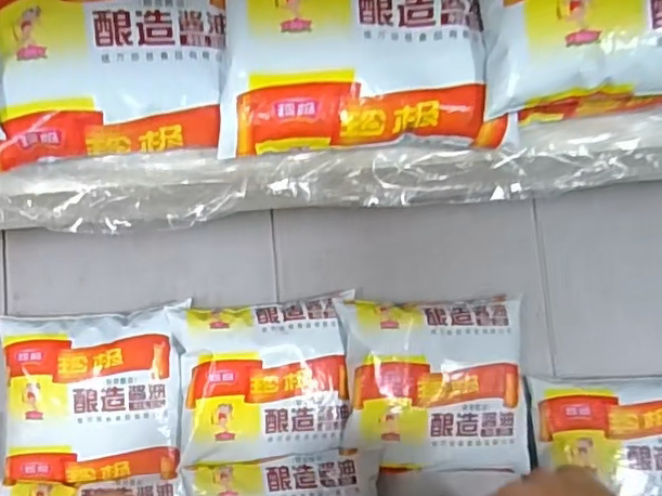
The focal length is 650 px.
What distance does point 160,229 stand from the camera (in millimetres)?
477

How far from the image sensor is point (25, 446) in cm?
41.2

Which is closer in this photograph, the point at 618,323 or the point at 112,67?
the point at 112,67

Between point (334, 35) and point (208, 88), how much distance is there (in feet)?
0.198

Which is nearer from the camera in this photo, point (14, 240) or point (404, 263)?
point (14, 240)

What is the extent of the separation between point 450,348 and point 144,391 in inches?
8.51

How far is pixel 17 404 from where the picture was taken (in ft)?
1.364

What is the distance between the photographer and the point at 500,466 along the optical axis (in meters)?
0.479

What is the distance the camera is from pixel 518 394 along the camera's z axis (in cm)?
48.4

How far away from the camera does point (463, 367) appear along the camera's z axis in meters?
0.470

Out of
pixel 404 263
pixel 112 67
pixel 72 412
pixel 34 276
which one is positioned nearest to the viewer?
pixel 112 67

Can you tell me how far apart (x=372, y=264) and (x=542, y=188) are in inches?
7.68

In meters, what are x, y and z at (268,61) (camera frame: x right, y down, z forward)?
(-0.030, -0.081, 0.295)

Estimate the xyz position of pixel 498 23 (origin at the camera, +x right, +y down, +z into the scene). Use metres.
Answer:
(0.069, -0.095, 0.305)

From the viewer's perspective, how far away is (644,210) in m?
0.536

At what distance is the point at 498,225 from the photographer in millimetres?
528

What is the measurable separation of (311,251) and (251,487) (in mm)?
181

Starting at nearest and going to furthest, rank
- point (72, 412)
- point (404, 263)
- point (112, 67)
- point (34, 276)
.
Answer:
1. point (112, 67)
2. point (72, 412)
3. point (34, 276)
4. point (404, 263)

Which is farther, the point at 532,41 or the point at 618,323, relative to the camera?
the point at 618,323

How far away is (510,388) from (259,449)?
185 millimetres

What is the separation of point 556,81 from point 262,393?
0.259 meters

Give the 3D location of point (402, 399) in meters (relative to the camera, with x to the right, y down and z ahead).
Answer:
(0.047, 0.106, 0.454)

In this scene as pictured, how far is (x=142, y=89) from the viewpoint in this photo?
28.7cm
